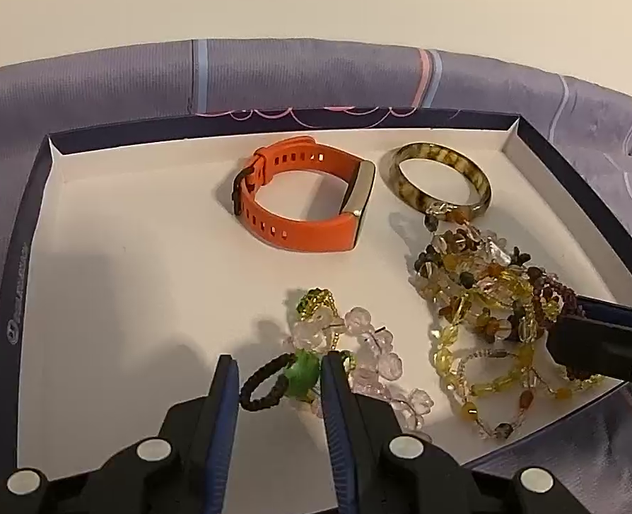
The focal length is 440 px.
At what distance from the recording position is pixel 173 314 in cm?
15.9

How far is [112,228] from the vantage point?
0.597ft

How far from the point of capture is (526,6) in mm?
299

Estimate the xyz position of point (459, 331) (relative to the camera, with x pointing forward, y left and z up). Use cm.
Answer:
(17.5, -6.1, -3.1)

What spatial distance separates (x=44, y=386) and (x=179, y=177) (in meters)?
0.12

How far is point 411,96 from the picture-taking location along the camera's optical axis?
0.999 feet

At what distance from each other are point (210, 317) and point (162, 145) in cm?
9.8

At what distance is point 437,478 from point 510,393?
4.15 inches

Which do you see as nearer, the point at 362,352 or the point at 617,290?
the point at 362,352

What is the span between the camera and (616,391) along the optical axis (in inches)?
6.54

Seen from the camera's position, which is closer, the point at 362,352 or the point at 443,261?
the point at 362,352

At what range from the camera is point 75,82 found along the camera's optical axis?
224 millimetres

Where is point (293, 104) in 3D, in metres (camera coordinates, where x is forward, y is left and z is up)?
(0.279, 0.014, 0.102)

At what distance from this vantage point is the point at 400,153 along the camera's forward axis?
0.24m

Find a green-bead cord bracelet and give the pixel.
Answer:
(284, 382)

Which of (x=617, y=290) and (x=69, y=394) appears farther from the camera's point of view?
(x=617, y=290)

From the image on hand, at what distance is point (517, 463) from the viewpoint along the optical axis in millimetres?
140

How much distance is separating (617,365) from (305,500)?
0.11m
